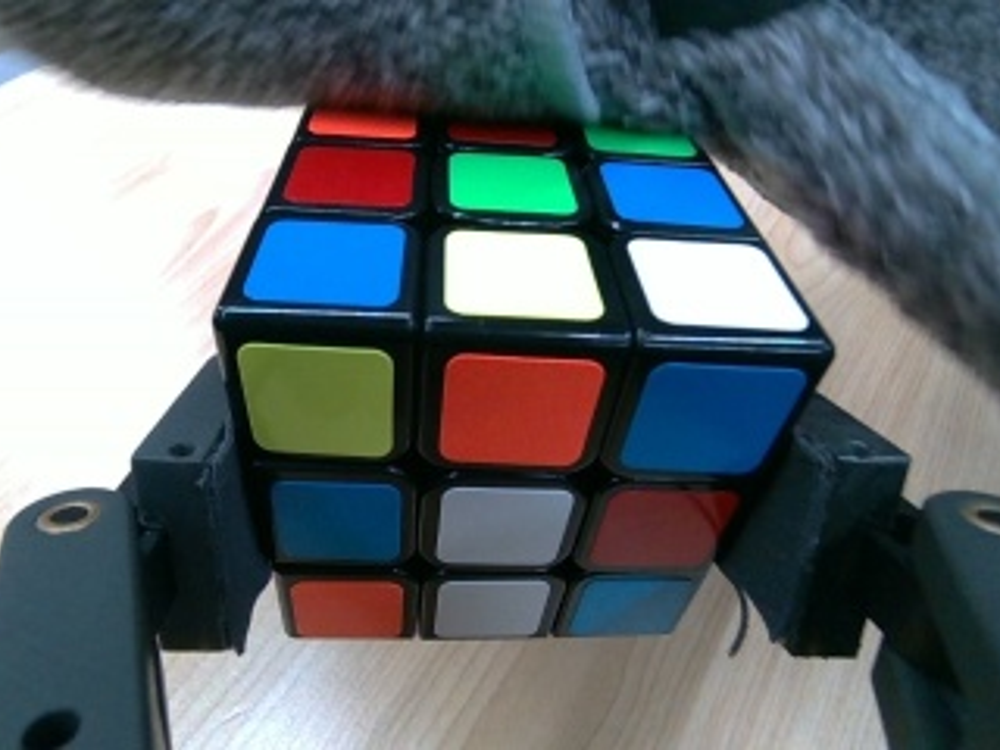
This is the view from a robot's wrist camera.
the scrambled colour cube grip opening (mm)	62
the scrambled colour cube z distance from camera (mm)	70
